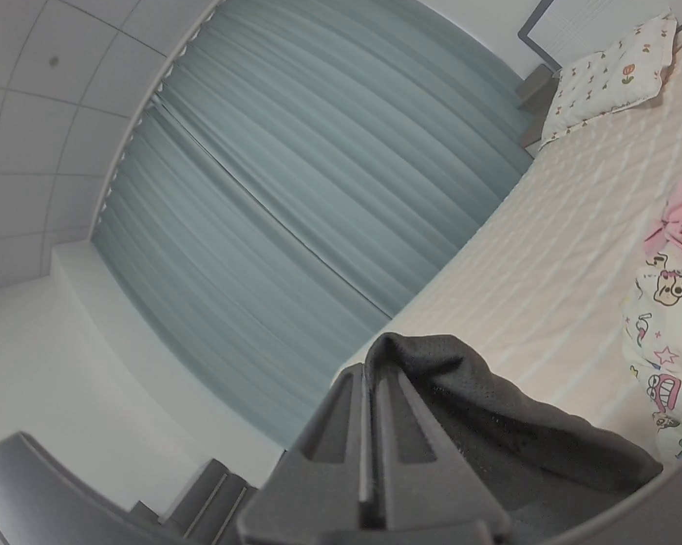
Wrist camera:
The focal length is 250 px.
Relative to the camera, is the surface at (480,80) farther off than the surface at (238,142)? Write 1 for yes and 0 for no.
0
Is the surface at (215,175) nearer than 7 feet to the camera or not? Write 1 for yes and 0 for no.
1
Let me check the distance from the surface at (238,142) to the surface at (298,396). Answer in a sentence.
It's about 6 feet.
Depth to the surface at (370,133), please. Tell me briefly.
Somewhere near 4 feet.
